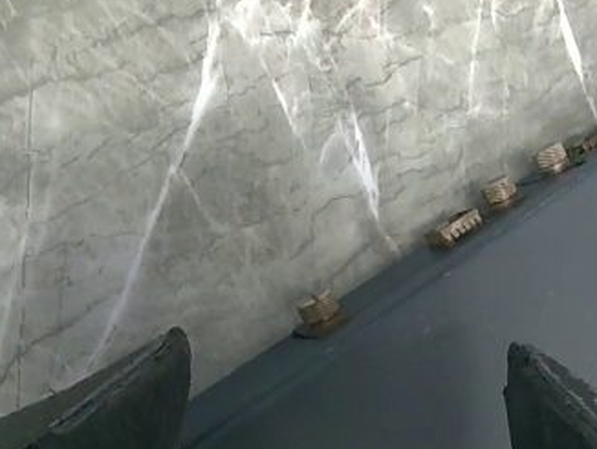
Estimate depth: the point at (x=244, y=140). roughly 20.2 centimeters
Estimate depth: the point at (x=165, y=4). roughly 19.7 centimeters
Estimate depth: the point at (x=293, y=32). roughly 21.1 centimeters
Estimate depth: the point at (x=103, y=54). roughly 19.0 centimeters
